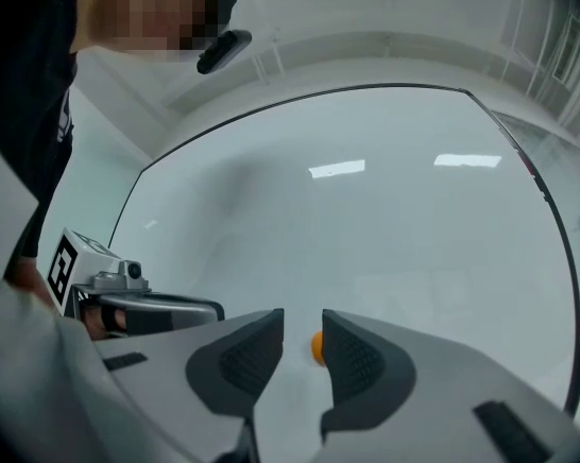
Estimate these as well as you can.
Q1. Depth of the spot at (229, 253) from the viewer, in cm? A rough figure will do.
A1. Depth: 22 cm.

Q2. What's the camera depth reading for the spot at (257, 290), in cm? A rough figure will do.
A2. 18 cm.

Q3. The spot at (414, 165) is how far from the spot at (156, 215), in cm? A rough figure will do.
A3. Around 53 cm.

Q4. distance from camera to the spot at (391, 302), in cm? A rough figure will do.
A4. Somewhere near 13 cm.

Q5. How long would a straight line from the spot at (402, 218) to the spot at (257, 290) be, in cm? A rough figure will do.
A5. approx 19 cm

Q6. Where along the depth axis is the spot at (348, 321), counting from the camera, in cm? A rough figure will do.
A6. 8 cm or so.

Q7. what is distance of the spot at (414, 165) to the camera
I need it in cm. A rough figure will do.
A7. Looks like 17 cm.

